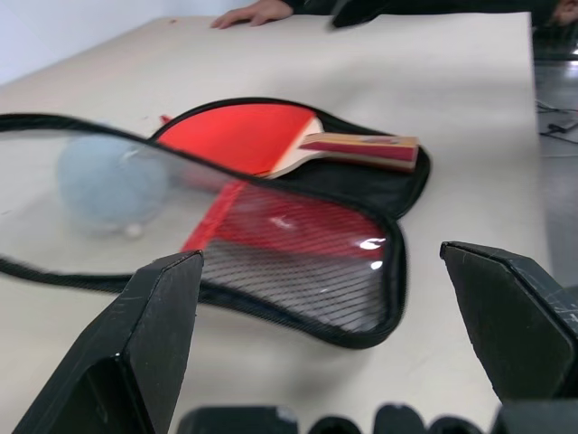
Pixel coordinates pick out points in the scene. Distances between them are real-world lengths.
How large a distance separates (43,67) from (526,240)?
0.78 metres

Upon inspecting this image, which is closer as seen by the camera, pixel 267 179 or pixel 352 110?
pixel 267 179

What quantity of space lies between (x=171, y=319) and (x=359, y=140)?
24.8cm

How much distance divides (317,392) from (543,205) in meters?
0.21

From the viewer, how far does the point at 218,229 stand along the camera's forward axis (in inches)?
9.13

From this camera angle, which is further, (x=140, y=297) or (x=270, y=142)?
(x=270, y=142)

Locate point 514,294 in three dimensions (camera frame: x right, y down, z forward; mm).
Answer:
(47, 15, 72)

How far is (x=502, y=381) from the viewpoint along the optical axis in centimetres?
7.5

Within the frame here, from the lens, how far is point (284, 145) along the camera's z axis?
1.022 feet

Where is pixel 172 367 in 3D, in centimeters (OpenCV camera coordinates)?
(-2.4, 3.1, 7.6)

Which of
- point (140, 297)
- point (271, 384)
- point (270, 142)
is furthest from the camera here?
point (270, 142)

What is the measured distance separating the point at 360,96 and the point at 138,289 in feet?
1.19

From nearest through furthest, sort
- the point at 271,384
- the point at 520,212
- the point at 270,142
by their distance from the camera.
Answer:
1. the point at 271,384
2. the point at 520,212
3. the point at 270,142

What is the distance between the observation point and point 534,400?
66mm

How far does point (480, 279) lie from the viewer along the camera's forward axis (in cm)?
8.5

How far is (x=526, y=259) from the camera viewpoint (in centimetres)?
7.8

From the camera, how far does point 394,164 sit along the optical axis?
0.912ft

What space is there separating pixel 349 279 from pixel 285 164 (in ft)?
0.41

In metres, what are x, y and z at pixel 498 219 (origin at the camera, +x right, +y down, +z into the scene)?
(0.147, -0.002, 0.239)

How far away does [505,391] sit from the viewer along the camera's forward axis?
7.4 cm

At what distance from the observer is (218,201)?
0.25m

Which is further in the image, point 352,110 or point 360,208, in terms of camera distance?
point 352,110

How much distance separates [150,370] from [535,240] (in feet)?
0.81
